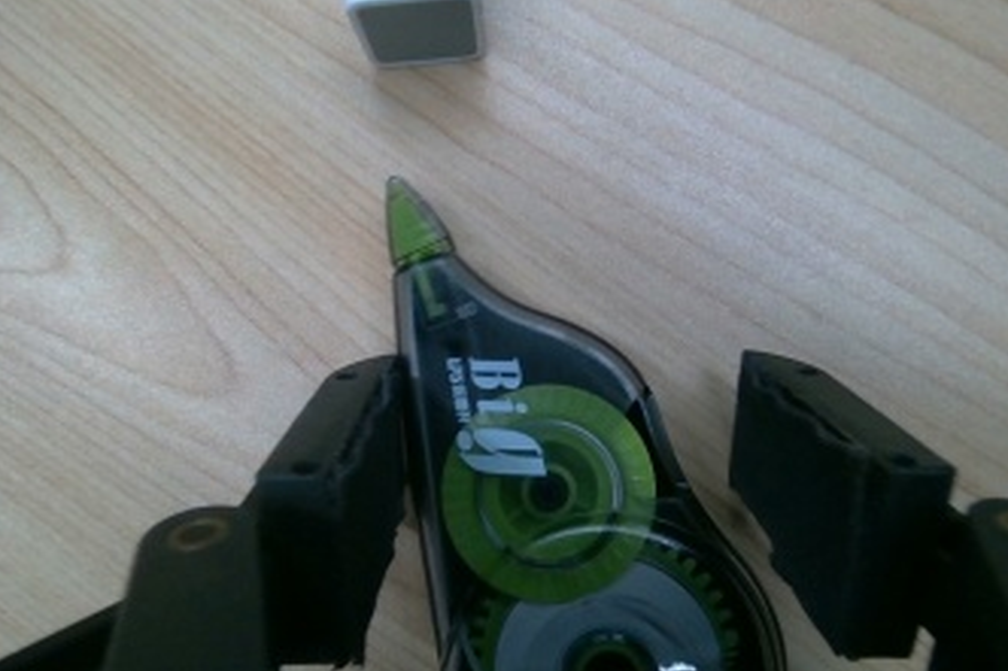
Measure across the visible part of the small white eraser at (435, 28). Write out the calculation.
True span ≈ 1.9 cm
Opposite edges: (356, 28), (481, 28)
Span in pixels = 481 - 356 = 125 px
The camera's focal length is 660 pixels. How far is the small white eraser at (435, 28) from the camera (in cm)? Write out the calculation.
Distance = focal length × true span / span in pixels = 660 × 1.9 / 125 = 10.0 cm
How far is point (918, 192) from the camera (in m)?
0.111
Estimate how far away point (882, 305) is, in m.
0.110
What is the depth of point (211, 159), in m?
0.113
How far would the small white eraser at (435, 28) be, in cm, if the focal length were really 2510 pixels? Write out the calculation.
Distance = focal length × true span / span in pixels = 2510 × 1.9 / 125 = 38.2 cm
